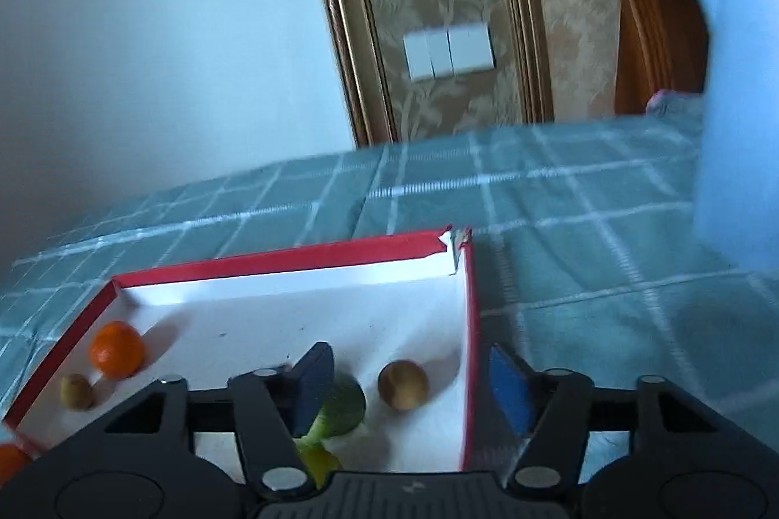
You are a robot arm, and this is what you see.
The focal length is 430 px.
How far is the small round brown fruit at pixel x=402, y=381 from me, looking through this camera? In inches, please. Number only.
8.0
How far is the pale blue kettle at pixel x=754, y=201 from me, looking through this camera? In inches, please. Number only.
8.8
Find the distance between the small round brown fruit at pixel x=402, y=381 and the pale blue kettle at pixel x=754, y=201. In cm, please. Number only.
25.6
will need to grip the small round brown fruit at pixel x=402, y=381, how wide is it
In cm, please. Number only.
2.5
